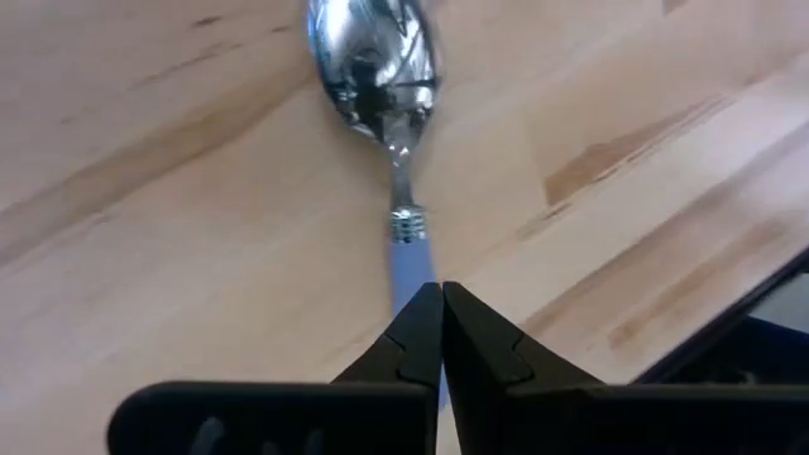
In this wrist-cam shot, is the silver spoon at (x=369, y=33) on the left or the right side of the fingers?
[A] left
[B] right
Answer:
[A] left
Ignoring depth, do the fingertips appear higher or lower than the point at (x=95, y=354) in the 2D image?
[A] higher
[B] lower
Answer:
[A] higher
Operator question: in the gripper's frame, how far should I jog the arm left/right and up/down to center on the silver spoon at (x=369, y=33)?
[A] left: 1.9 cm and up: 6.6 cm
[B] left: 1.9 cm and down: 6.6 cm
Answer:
[A] left: 1.9 cm and up: 6.6 cm
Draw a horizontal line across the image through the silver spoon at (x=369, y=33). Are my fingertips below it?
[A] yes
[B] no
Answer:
[A] yes
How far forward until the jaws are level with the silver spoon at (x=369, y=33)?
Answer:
0.8 cm
